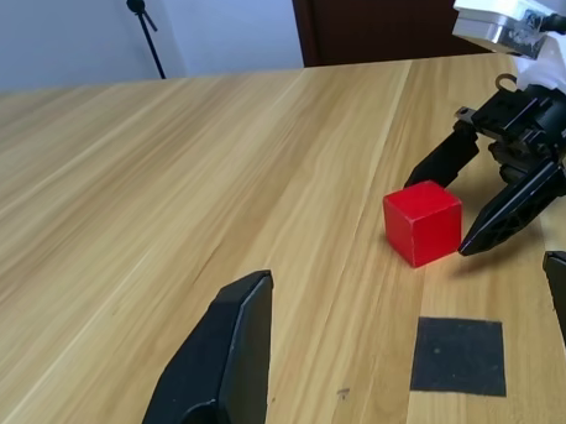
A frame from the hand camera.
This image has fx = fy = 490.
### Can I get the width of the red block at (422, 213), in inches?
2.2 inches

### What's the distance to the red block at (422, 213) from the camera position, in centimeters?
31.8 centimeters

